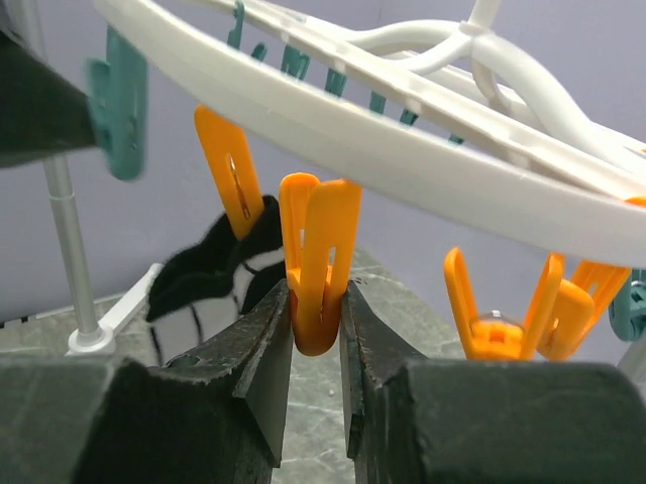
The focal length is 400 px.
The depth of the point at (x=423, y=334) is 27.5 inches.
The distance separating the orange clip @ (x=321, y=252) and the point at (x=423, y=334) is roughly 24.8 inches.
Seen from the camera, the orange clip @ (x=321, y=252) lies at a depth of 4.5 inches.
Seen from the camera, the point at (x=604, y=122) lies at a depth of 18.4 inches.
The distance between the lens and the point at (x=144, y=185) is 25.5 inches.
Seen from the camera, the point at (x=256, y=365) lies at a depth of 3.3 inches.
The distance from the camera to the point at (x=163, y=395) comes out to 1.7 inches.
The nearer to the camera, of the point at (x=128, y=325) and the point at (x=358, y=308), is the point at (x=358, y=308).
